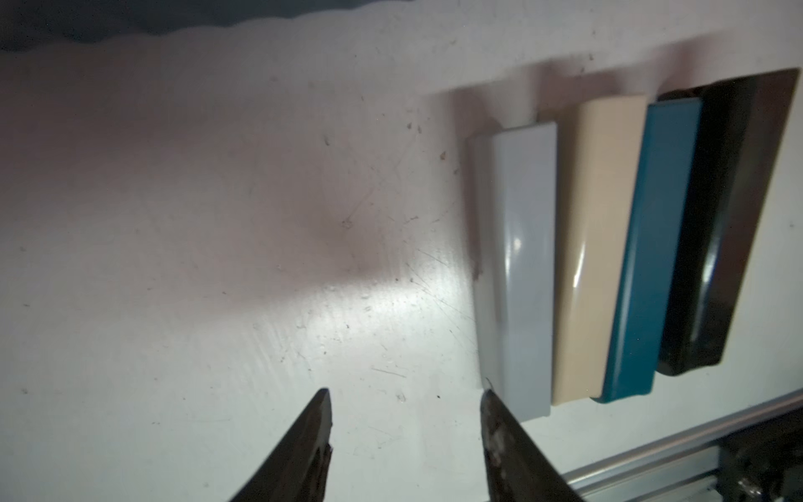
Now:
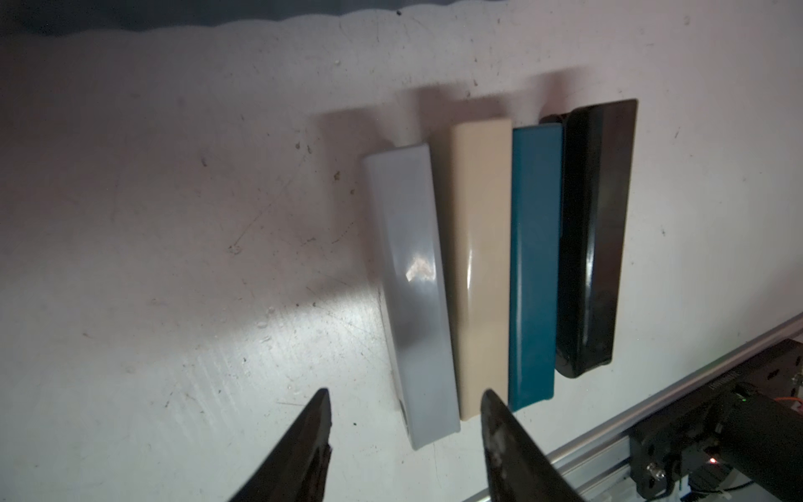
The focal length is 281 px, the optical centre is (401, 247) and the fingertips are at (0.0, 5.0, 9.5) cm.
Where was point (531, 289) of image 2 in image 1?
[642, 279]
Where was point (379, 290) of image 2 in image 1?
[476, 271]
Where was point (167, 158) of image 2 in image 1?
[295, 138]
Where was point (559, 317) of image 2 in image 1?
[668, 311]
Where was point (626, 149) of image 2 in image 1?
[776, 127]
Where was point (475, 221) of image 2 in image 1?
[594, 204]
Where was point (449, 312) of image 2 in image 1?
[554, 298]
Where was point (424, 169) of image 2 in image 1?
[549, 148]
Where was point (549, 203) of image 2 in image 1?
[675, 187]
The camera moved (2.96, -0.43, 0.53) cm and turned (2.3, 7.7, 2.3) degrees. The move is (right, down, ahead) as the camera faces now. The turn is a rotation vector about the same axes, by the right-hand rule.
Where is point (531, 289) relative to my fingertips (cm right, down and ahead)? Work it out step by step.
In image 1: (642, 279)
Lens distortion: small
Corrected for the turn = (642, 279) rotated by (-2.3, -7.7, -2.3) degrees = (585, 279)
Disparity in x = 585 - 531 = 54 px
Pixels from centre = 585 - 401 = 184 px
Depth = (focal length * move right - pixels from centre * move ahead) / disparity = (281 * 2.96 - 184 * 0.53) / 54 = (831.76 - 97.52) / 54 = 734.24 / 54 = 13.6 cm
Right of the camera = (x - centre x) * depth / focal length = (531 - 401) * 13.6 / 281 = 6.3 cm
Down from the camera = (y - centre y) * depth / focal length = (289 - 247) * 13.6 / 281 = 2.0 cm
From the fingertips = (right, down, depth) - fingertips = (6.3, 2.0, 13.6) - (0.0, 5.0, 9.5) = (6.3, -3.0, 4.1) cm
Would closing now pinch that exact spot? no
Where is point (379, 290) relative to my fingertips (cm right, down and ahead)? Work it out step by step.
In image 1: (476, 271)
Lens distortion: small
Corrected for the turn = (476, 271) rotated by (-2.3, -7.7, -2.3) degrees = (438, 279)
Disparity in x = 438 - 379 = 59 px
Pixels from centre = 438 - 401 = 37 px
Depth = (focal length * move right - pixels from centre * move ahead) / disparity = (281 * 2.96 - 37 * 0.53) / 59 = (831.76 - 19.61) / 59 = 812.15 / 59 = 13.8 cm
Right of the camera = (x - centre x) * depth / focal length = (379 - 401) * 13.8 / 281 = -1.1 cm
Down from the camera = (y - centre y) * depth / focal length = (290 - 247) * 13.8 / 281 = 2.1 cm
From the fingertips = (right, down, depth) - fingertips = (-1.1, 2.1, 13.8) - (0.0, 5.0, 9.5) = (-1.1, -2.9, 4.3) cm
Would closing now pinch that exact spot? no
